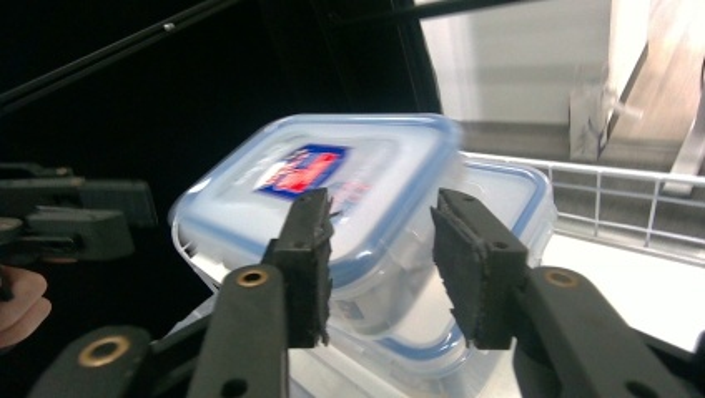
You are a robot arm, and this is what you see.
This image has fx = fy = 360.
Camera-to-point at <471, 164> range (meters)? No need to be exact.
around 0.21m

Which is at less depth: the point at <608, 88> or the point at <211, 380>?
the point at <211, 380>

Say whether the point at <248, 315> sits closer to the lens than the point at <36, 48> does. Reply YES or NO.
YES

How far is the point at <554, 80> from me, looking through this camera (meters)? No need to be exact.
around 1.43m

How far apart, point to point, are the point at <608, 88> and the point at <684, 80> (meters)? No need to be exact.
around 0.61m

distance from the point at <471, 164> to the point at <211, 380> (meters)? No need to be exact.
around 0.19m

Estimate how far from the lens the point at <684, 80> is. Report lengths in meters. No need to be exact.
around 1.61m

